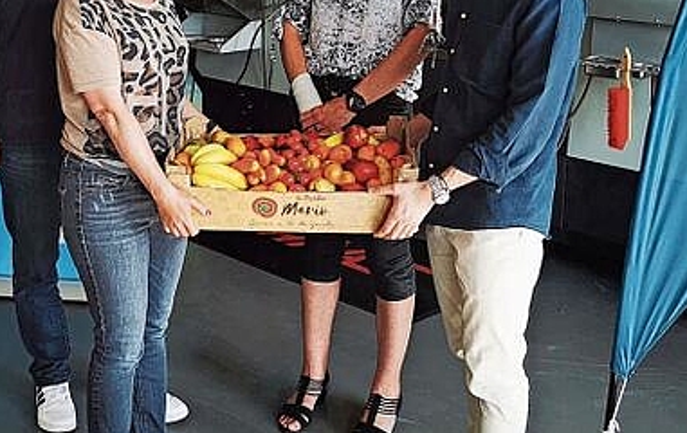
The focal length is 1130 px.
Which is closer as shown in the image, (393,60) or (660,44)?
(393,60)

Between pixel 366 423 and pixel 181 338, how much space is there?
0.95 meters

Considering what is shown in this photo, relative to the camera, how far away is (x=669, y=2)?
4.30 metres

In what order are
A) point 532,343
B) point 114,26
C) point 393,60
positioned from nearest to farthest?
point 114,26, point 393,60, point 532,343

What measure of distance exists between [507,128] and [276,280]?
2.37m

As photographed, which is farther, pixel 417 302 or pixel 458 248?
pixel 417 302

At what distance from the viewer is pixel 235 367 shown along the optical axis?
372 cm

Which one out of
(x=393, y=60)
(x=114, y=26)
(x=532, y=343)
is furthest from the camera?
(x=532, y=343)

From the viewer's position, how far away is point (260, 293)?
14.5 feet

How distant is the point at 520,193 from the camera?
243 centimetres

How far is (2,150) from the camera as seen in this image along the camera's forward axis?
9.99ft

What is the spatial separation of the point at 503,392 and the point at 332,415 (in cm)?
96

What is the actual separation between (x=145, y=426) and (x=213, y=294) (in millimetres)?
1616

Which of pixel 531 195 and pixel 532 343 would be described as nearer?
pixel 531 195

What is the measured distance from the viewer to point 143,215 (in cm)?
246

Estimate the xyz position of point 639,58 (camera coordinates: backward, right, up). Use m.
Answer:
(-4.49, 1.14, 0.61)

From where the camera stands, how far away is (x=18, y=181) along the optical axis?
10.0ft

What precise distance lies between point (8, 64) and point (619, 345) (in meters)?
1.75

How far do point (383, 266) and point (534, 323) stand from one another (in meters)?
1.34

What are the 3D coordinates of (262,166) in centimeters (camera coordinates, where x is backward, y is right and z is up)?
(-257, -18, 11)

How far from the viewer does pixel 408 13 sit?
9.76ft

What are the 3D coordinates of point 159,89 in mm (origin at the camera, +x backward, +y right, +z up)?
(-2415, -398, 275)

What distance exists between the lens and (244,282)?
454 cm
